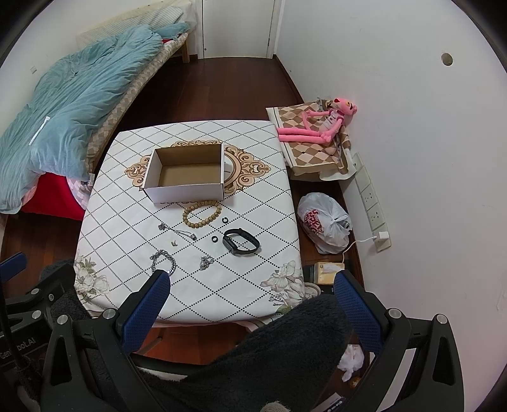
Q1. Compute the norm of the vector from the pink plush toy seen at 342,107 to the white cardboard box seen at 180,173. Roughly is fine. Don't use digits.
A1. seventy-five centimetres

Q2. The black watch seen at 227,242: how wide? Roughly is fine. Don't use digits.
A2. seven centimetres

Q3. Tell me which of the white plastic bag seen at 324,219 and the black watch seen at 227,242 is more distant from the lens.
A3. the white plastic bag

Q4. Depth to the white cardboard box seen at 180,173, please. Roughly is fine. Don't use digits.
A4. forty-eight centimetres

